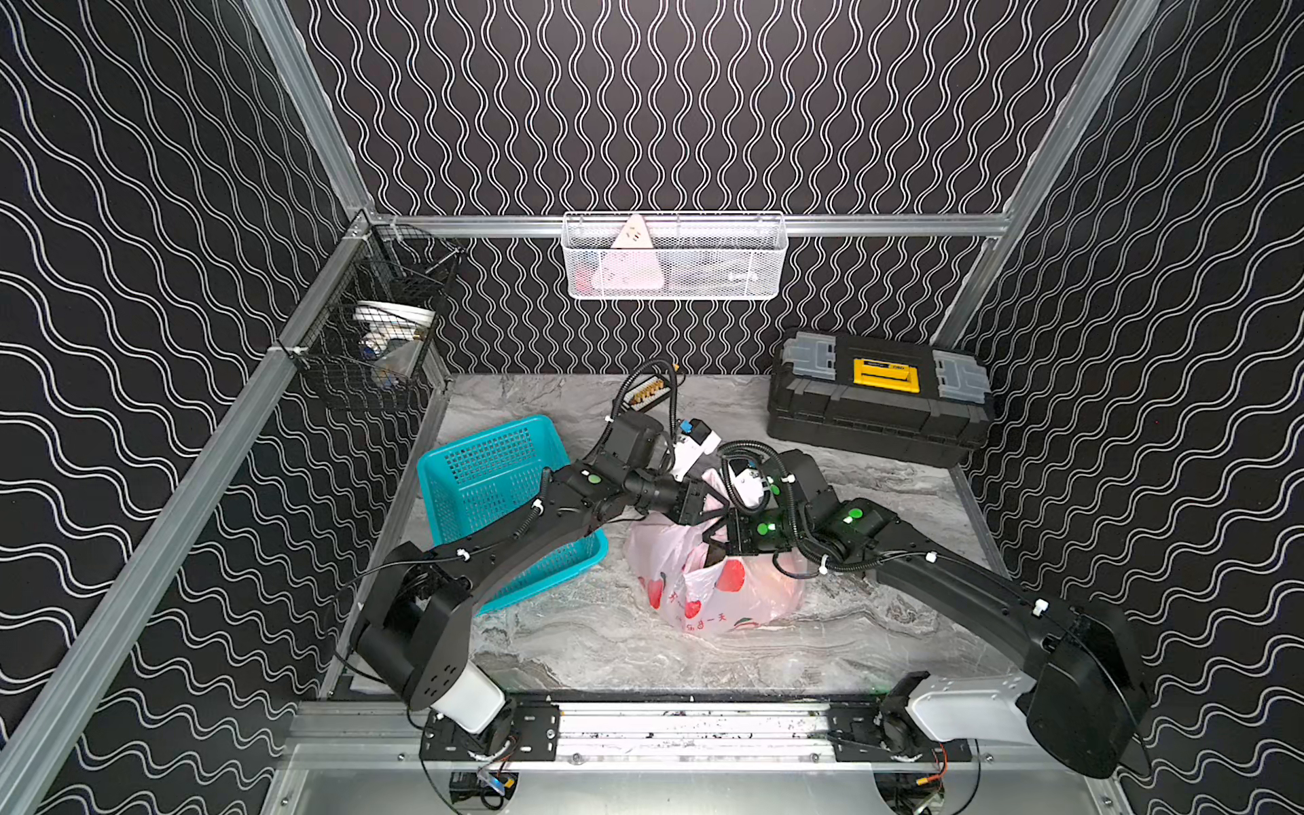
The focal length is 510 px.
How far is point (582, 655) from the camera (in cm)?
83.3
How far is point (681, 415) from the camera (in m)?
1.174
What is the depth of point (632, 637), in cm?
85.3
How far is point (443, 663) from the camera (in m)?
0.449
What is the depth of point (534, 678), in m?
0.813
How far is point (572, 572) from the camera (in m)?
0.815
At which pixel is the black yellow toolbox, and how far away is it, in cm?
(943, 396), 95.5 cm
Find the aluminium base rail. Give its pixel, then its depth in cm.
(631, 735), 76.9 cm
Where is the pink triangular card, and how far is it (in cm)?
(616, 269), 88.9 cm
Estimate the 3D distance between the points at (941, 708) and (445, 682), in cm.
55.5
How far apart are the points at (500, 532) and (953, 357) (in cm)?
94.3
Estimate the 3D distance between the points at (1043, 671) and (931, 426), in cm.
61.6
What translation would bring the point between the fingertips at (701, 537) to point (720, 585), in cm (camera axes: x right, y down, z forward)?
3.0, 7.4, 0.0
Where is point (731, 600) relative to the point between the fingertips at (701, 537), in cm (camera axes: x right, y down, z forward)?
4.6, 9.7, -0.2
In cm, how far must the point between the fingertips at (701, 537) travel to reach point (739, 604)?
11.4
